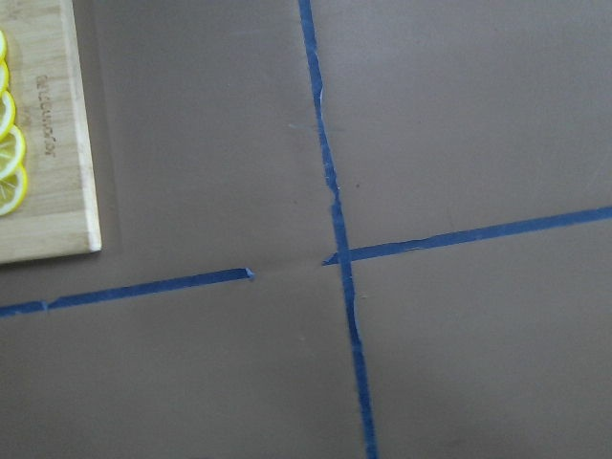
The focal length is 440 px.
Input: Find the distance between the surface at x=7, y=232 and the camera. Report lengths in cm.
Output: 38.3
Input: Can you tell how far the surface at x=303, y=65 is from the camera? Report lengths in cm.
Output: 38.0
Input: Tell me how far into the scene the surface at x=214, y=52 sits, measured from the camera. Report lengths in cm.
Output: 38.5
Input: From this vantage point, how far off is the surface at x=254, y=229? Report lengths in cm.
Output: 38.4
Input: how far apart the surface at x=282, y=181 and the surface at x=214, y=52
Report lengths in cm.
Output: 12.8
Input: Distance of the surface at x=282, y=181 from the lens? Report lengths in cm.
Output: 38.2
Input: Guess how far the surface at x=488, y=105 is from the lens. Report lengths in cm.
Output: 37.1
